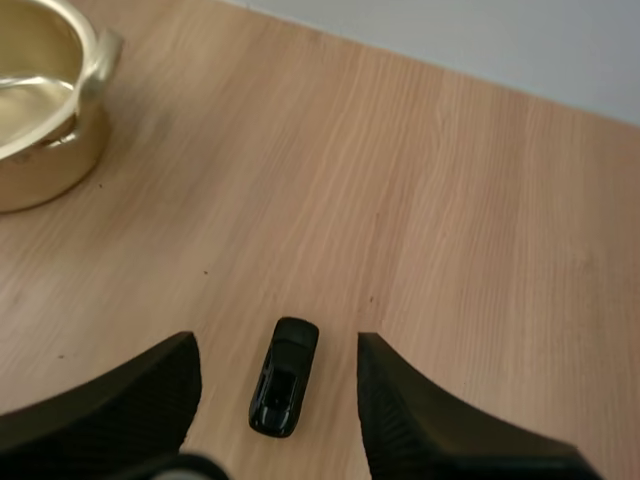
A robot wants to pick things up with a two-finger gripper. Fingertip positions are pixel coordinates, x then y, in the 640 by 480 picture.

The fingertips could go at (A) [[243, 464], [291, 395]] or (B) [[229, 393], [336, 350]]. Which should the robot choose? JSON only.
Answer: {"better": "B", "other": "finger_hits_object"}

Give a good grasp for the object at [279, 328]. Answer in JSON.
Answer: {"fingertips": [[244, 364], [325, 386]]}

